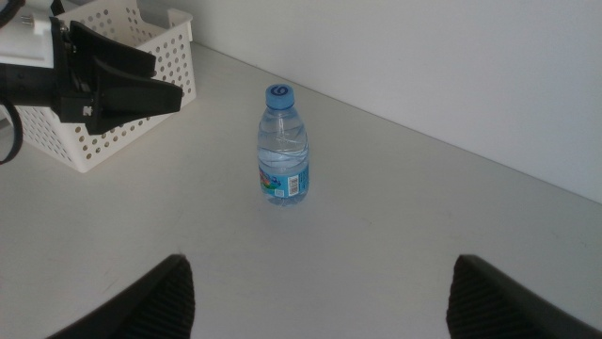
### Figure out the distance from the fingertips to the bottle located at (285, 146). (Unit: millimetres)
369 mm

